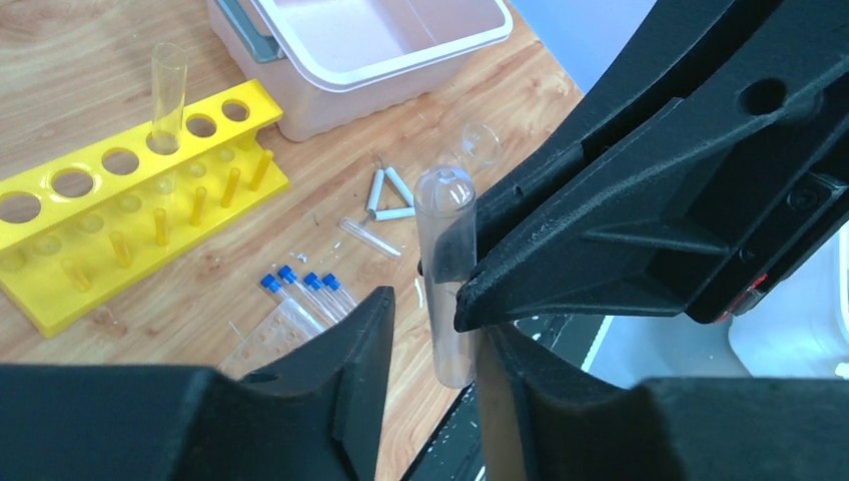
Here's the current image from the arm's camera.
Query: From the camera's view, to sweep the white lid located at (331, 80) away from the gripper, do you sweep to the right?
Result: no
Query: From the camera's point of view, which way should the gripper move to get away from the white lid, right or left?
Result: right
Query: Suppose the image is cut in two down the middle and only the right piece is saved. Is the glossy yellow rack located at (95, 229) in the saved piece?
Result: no
